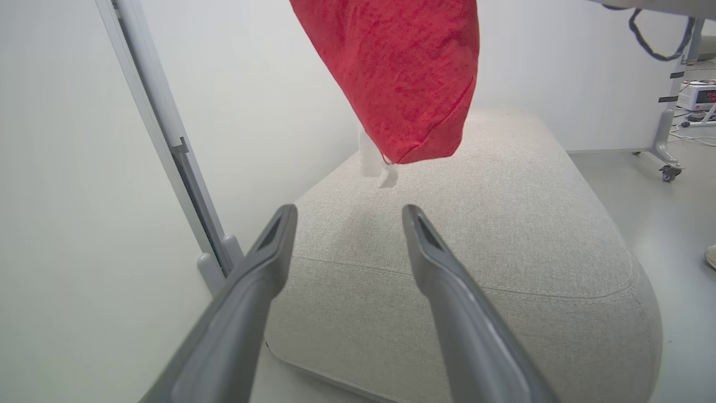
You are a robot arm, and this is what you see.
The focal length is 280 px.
Could you estimate how far point (213, 126) is from the camera? I need it in inches. Use a full sentence.
Looking through the camera, point (213, 126) is about 25.7 inches away.

what depth is point (603, 263) at
I need it in inches. Use a full sentence.
The estimated depth of point (603, 263) from the camera is 11.2 inches.

point (140, 288) vs point (328, 351), which is further away
Use a full sentence.
Of the two, point (140, 288) and point (328, 351), the farther is point (140, 288).

What's the distance between point (213, 126) and point (603, 263)? I need it in inches. Use a full sentence.
As the crow flies, point (213, 126) to point (603, 263) is 29.5 inches.

Of point (267, 378) and point (100, 87), which lies nearer to the camera? Use a full sentence.
Of point (267, 378) and point (100, 87), nearest the camera position is point (100, 87).

Range to point (326, 336)? I need it in inches. Use a full sentence.
Point (326, 336) appears at a camera distance of 15.8 inches.

